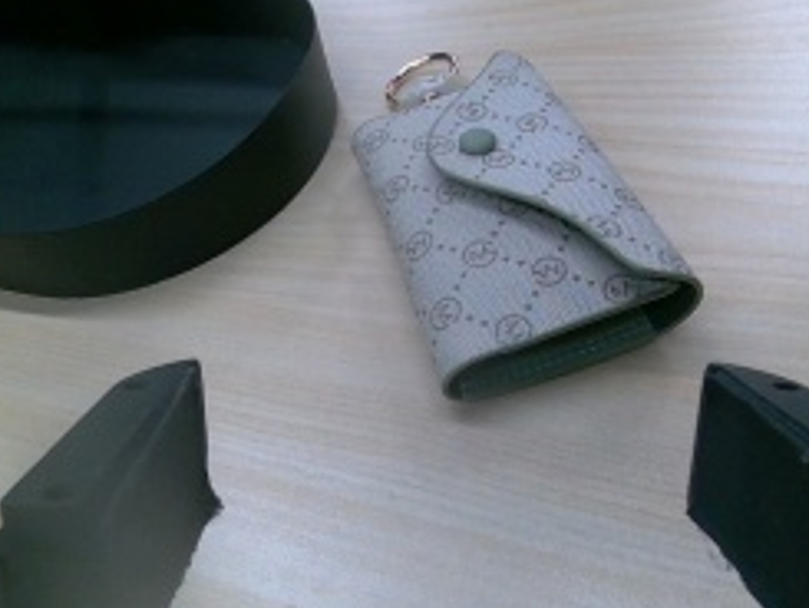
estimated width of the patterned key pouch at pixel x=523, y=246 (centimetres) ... 5.9
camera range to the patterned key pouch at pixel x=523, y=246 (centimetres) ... 17.9
